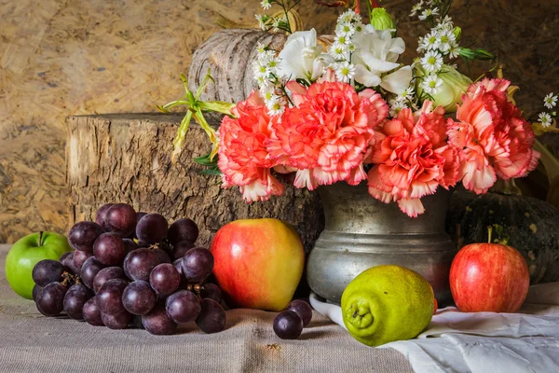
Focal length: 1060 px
1. Camera distance of the red apple at 258,263?
A: 1544mm
B: 977mm
B
2. Between the pink carnation at 327,132 and the spot at pixel 374,120, what's the distance?
A: 45mm
B: 68mm
A
3. Check whether the distance from the camera to the green apple at 31,257 is below 2000mm.
A: Yes
B: No
A
